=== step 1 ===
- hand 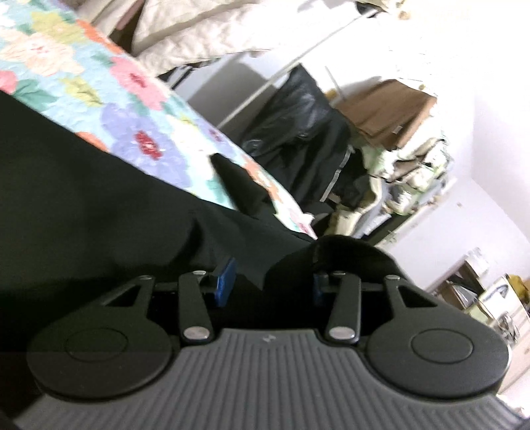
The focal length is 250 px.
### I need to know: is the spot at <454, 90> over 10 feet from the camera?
no

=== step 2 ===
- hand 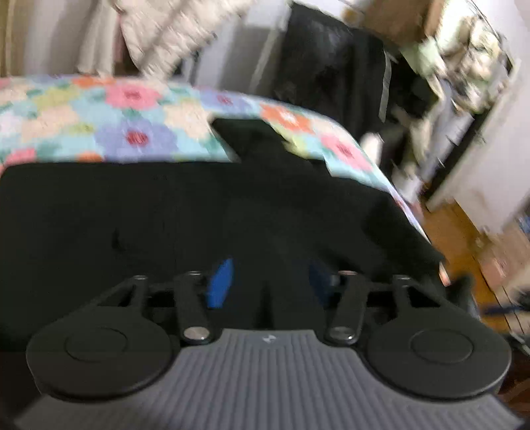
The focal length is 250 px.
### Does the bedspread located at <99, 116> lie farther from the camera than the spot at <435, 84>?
no

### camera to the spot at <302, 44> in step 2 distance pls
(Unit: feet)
2.7 feet

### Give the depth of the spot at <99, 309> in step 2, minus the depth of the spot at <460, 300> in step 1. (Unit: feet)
-6.3 feet

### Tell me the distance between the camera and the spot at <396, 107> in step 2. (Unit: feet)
3.8 feet

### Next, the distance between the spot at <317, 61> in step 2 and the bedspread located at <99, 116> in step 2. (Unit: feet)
2.7 feet

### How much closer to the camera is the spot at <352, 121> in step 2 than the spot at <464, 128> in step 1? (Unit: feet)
2.7 feet

